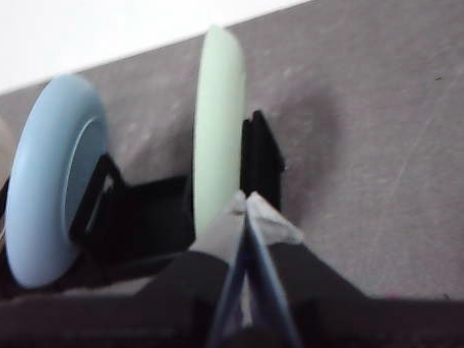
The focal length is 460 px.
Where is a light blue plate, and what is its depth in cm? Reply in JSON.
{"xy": [63, 140], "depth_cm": 37.3}
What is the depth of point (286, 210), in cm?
44.4
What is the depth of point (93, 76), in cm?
83.1
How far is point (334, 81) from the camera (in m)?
0.57
